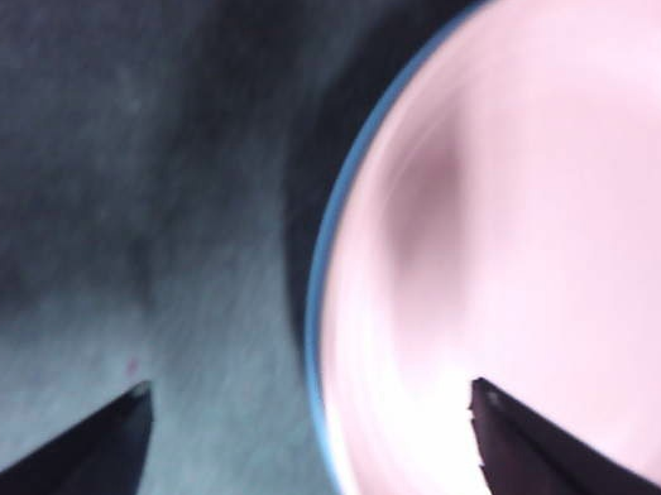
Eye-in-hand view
1. Is point 207,92 in excess of 10 inches from the lens?
No
2. Is point 230,38 in excess of 2.6 inches from the lens?
Yes
3. Is point 89,147 in excess of 4 inches from the lens?
Yes
